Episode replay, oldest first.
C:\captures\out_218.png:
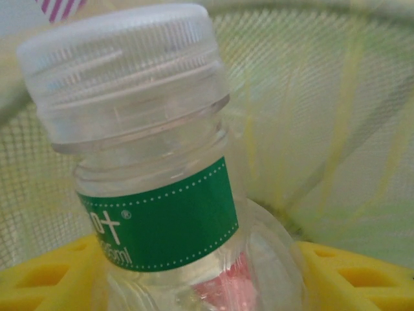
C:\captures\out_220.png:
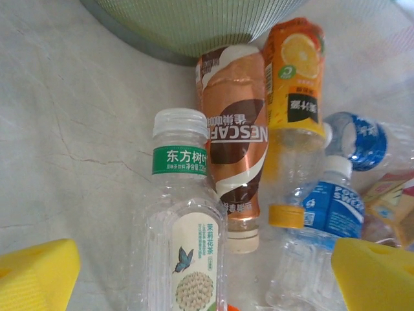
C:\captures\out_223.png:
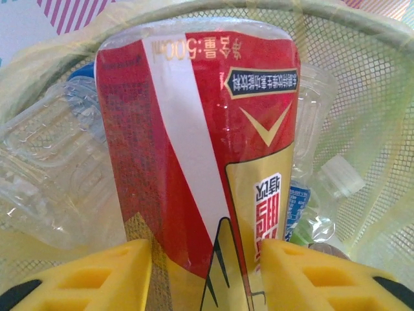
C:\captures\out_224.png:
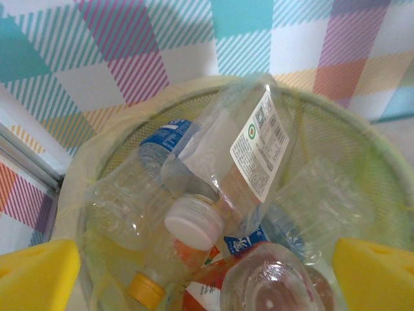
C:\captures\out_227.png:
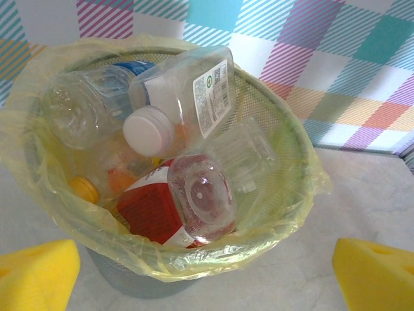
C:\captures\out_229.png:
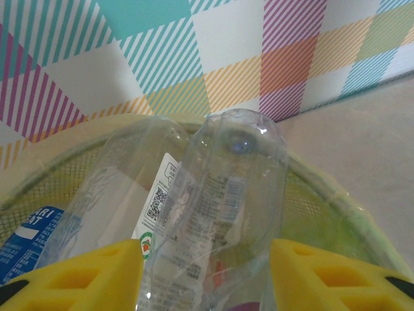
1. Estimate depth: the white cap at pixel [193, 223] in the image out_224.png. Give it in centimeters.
16.8 centimeters
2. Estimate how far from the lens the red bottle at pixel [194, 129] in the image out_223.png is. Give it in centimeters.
7.5 centimeters
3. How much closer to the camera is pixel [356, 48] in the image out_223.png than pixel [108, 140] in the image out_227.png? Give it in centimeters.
6.0 centimeters
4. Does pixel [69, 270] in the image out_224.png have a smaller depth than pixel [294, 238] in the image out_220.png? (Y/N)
Y
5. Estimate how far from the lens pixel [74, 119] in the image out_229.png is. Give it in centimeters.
34.9 centimeters
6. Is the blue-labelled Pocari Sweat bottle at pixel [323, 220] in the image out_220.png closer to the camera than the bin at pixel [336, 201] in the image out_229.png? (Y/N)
N
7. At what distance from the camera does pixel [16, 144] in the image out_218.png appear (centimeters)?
10.2 centimeters
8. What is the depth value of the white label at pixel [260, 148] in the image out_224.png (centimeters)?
21.9 centimeters
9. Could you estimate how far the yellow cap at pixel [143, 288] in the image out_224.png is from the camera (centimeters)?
20.6 centimeters
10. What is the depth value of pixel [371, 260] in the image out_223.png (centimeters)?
19.0 centimeters
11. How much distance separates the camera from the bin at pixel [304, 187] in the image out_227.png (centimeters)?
22.3 centimeters
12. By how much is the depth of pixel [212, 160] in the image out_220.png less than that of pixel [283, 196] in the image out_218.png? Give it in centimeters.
8.4 centimeters
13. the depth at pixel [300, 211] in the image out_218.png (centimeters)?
29.3 centimeters
